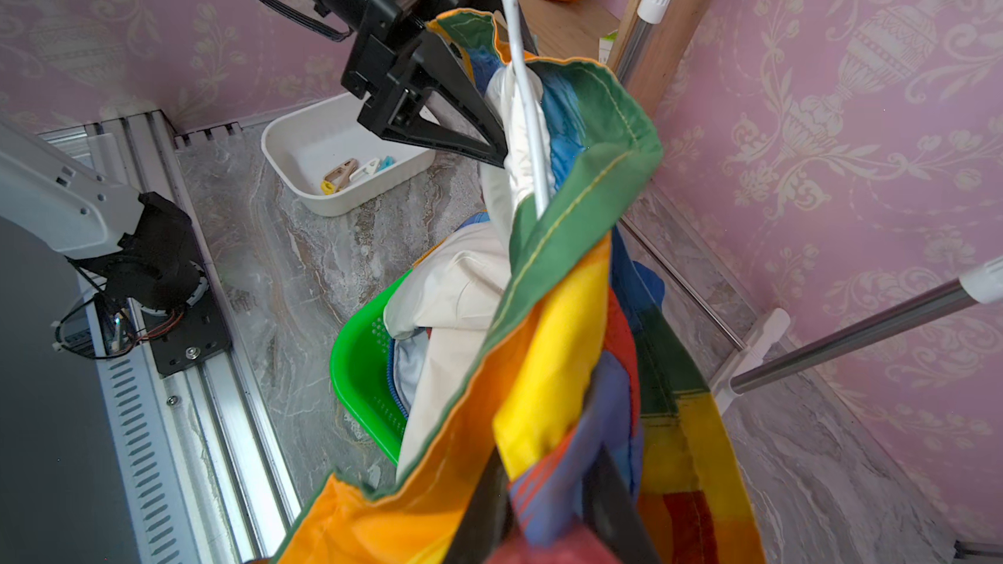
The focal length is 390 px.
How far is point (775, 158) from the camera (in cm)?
62.9
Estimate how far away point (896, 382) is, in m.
0.607
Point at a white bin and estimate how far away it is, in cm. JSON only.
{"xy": [315, 136], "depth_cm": 65.5}
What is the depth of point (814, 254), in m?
0.634
